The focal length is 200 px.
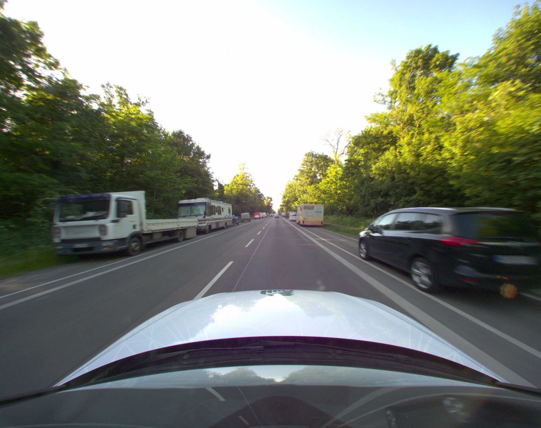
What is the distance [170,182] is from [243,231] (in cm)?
1082

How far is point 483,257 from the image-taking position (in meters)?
3.25

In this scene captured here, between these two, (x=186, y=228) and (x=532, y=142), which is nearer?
(x=532, y=142)

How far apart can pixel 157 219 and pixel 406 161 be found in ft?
57.1

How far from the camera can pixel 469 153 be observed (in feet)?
33.7

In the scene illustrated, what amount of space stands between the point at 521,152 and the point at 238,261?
40.6ft

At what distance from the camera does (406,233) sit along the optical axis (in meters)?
4.50

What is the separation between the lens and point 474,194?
1131 cm

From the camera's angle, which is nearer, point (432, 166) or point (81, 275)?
point (81, 275)

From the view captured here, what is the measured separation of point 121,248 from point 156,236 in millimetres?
2327

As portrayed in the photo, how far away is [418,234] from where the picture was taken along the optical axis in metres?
4.19

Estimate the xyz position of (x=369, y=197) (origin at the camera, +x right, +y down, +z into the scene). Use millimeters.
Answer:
(9724, -1546, 20615)

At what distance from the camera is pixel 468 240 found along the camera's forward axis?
11.0ft

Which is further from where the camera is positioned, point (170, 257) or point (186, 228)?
point (186, 228)

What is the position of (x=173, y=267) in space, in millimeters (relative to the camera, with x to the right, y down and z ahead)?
(-3014, 1620, 6082)

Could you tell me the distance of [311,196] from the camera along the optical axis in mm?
58054

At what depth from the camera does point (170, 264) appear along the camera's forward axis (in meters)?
6.44

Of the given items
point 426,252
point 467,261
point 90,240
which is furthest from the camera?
point 90,240

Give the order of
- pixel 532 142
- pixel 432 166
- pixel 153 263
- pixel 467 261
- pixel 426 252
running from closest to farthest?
pixel 467 261 < pixel 426 252 < pixel 153 263 < pixel 532 142 < pixel 432 166

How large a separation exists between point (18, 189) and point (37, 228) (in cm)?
397

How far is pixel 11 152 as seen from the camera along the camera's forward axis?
12.2m

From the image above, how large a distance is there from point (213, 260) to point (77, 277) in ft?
11.8

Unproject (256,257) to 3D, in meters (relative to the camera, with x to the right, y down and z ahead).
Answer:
(-0.63, 1.56, 7.07)
